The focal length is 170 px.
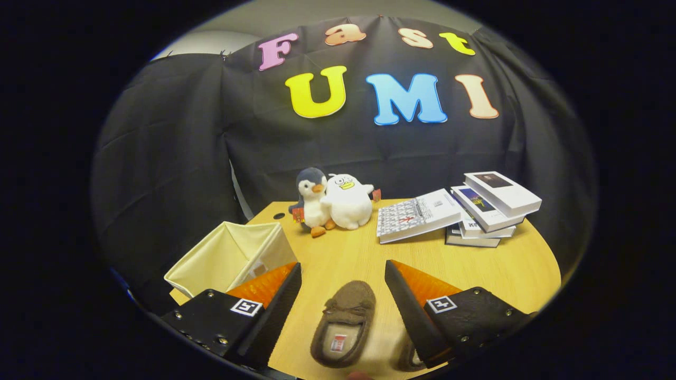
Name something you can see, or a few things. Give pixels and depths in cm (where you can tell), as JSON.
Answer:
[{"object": "white duck", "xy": [346, 200], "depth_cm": 53.6}, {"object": "penguin", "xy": [311, 200], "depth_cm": 54.8}, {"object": "wooden table", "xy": [507, 268]}, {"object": "brown slipper", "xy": [343, 323]}, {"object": "cream fabric storage box", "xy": [232, 256], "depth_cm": 38.8}]

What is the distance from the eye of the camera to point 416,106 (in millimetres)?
633

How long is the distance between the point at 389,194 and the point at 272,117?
2.534 feet

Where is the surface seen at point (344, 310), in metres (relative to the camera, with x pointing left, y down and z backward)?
(-0.003, 0.225, -0.237)

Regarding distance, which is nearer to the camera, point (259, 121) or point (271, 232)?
point (271, 232)

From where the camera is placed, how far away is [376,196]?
617mm

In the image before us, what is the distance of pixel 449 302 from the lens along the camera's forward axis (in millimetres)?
63

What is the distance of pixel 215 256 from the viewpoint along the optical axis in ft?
1.083

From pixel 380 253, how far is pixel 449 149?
2.079ft

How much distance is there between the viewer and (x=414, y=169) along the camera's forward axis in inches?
29.85

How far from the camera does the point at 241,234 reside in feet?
1.245

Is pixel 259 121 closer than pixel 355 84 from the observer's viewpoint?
No

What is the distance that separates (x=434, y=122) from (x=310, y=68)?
0.692 m

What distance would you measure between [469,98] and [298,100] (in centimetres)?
86.7

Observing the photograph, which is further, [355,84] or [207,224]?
[207,224]

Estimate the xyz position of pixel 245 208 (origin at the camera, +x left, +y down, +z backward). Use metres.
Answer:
(0.672, 0.095, -1.073)

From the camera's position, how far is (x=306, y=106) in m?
0.742

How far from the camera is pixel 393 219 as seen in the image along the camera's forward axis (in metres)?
0.500
